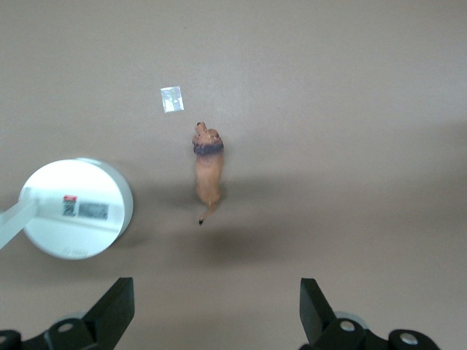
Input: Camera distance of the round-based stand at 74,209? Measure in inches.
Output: roughly 13.1 in
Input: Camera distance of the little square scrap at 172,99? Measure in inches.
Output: roughly 13.7 in
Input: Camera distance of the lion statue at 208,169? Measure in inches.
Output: roughly 12.2 in
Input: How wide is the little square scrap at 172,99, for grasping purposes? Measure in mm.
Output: roughly 25 mm
